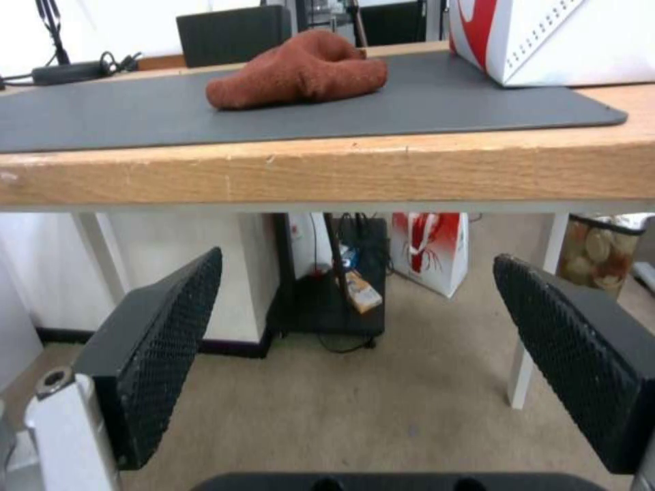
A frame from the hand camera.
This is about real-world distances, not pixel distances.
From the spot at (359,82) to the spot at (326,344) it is 101.3 cm.
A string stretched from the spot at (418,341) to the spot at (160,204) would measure 110.4 cm.
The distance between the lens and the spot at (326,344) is 121.7 cm.
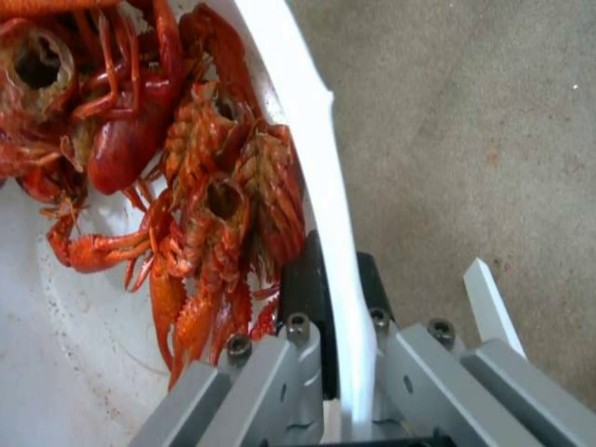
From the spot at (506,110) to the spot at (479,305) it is 30.1 cm.
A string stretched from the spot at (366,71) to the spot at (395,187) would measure 20.6 cm.
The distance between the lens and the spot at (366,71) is 67.2 cm.
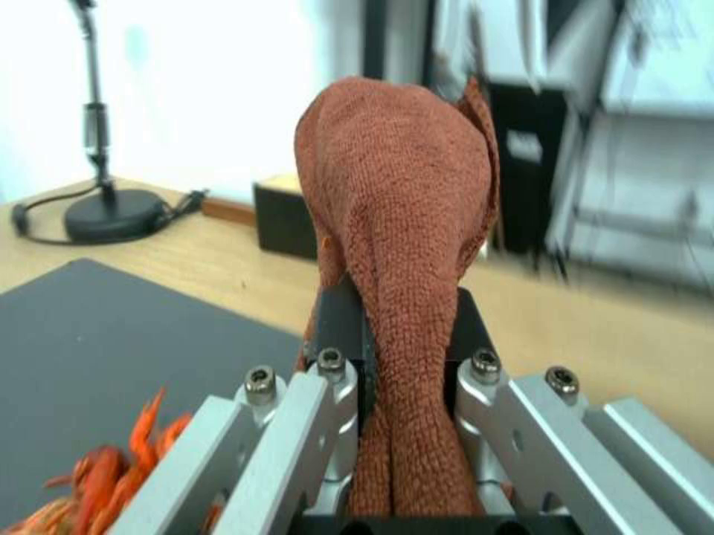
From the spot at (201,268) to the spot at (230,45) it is 30.7 cm.
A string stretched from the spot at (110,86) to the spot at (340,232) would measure 86.2 cm.
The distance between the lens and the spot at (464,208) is 12.3 cm.
